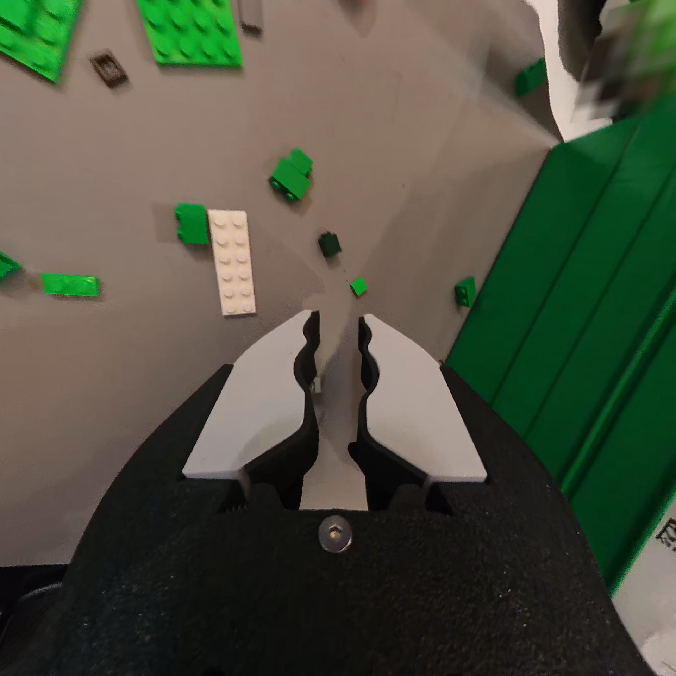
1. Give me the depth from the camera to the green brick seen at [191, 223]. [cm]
Around 12.0 cm.
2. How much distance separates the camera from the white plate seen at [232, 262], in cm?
Around 13.5 cm.
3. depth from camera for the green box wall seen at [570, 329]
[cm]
Around 15.0 cm.
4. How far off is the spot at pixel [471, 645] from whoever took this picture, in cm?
Around 3.8 cm.
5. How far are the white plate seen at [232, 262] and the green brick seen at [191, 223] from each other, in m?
Around 0.023 m.
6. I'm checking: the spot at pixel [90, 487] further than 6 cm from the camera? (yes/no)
Yes.
